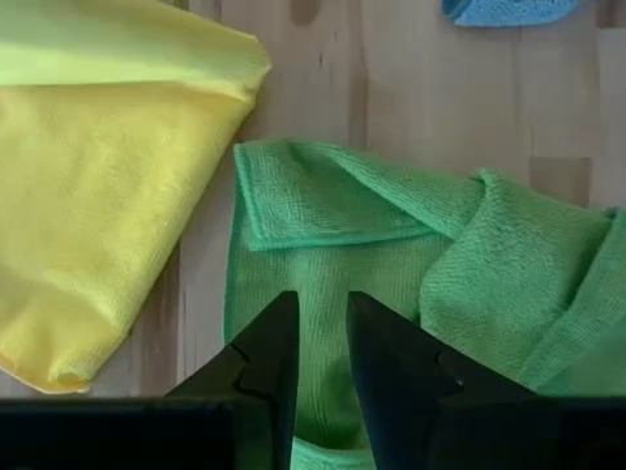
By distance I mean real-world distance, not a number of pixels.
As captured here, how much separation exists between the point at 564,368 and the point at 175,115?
22.5 cm

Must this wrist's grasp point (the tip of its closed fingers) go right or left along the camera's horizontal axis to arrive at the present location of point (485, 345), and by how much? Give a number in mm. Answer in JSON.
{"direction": "right", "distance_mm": 76}

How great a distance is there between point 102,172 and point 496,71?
0.218 metres

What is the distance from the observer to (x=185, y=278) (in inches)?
8.56

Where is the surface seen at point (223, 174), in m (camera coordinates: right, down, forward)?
(-0.048, -0.032, 0.223)

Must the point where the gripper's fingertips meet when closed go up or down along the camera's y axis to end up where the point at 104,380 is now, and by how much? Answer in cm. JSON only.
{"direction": "down", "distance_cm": 5.5}

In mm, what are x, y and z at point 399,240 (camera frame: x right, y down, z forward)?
(43, 3, 212)

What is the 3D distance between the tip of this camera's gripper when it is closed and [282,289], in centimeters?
10.8

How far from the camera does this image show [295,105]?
227mm

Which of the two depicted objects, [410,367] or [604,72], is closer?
[410,367]

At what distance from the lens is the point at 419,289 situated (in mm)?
205

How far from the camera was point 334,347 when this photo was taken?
0.206m

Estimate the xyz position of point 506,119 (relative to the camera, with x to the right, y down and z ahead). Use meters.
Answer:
(0.102, -0.061, 0.228)

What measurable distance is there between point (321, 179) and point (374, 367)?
141 millimetres

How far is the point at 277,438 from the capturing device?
0.060 m

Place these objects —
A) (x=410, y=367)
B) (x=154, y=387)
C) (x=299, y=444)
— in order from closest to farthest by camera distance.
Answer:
(x=410, y=367) < (x=299, y=444) < (x=154, y=387)

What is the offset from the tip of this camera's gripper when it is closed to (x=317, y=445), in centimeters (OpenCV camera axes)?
(-0.2, 7.4, 7.8)

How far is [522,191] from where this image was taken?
20.8cm

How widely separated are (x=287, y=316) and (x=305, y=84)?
6.73 inches

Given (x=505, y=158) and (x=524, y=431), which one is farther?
(x=505, y=158)

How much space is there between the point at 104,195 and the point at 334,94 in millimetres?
134

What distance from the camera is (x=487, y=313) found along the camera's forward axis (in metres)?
0.202

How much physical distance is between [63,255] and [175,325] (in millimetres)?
71

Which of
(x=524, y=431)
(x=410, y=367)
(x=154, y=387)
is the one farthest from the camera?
(x=154, y=387)

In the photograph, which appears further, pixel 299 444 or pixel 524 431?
pixel 299 444

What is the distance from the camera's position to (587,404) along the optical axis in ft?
0.119

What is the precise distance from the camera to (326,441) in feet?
0.630
